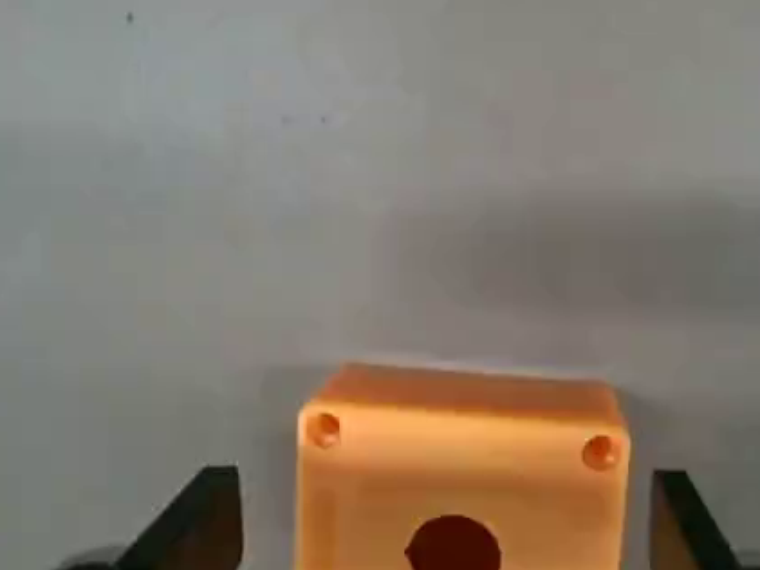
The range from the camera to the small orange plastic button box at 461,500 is 6.3 inches.
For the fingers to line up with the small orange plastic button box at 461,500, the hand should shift 0.1 inches right.
